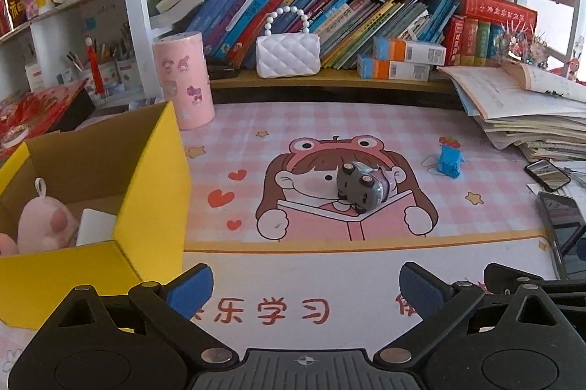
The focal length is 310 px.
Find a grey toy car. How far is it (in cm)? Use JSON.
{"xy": [364, 186], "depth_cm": 32.4}
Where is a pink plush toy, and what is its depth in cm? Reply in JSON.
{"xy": [46, 227], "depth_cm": 21.5}
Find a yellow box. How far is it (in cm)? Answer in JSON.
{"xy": [123, 166], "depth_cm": 34.5}
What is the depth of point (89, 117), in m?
0.62
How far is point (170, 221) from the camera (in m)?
0.27
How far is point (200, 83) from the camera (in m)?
0.48
